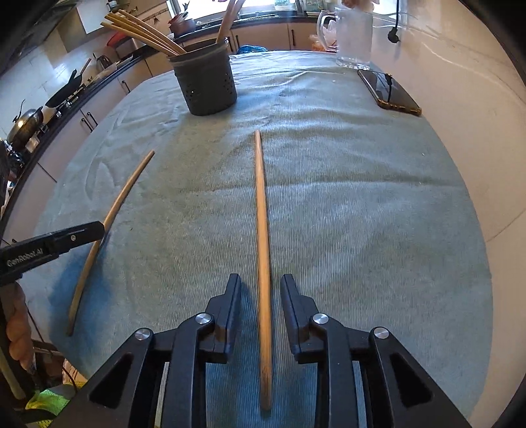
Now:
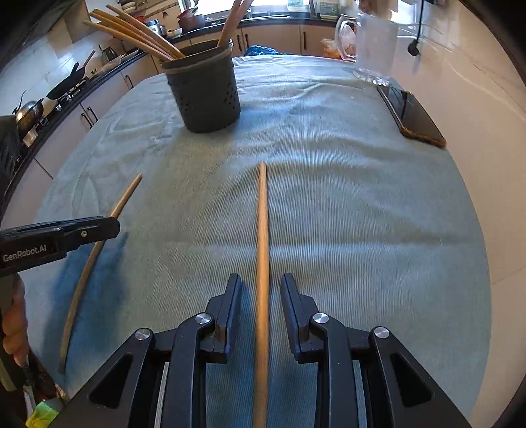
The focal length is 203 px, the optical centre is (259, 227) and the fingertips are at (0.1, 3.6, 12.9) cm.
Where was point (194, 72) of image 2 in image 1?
[196, 64]
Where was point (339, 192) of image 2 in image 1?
[323, 147]
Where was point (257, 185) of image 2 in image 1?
[254, 146]
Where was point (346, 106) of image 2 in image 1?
[329, 87]
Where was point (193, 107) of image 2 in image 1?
[197, 93]
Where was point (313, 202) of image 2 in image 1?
[301, 154]
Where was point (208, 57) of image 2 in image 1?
[208, 52]
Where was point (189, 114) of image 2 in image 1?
[194, 99]
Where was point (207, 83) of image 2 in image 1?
[208, 73]
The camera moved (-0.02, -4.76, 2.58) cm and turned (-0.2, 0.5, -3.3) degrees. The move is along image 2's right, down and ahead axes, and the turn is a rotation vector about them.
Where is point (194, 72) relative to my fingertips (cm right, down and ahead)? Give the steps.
In image 1: (196, 64)
Lens distortion: too large to triangulate
Estimated depth ~ 14.2 cm
Right of the camera ~ -6.1 cm
Down from the camera ~ -14.6 cm
Offset = (right, down, depth) - fingertips = (-6.1, -14.6, 14.2) - (0.1, 3.6, 12.9) = (-6.2, -18.2, 1.3) cm
If I closed now, would that point be between the fingertips? no
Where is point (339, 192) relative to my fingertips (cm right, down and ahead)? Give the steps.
In image 1: (323, 147)
Lens distortion: too large to triangulate
Estimated depth ~ 15.5 cm
Right of the camera ~ 6.6 cm
Down from the camera ~ -2.9 cm
Offset = (right, down, depth) - fingertips = (6.6, -2.9, 15.5) - (0.1, 3.6, 12.9) = (6.5, -6.5, 2.6) cm
If I closed now, would that point be between the fingertips? no
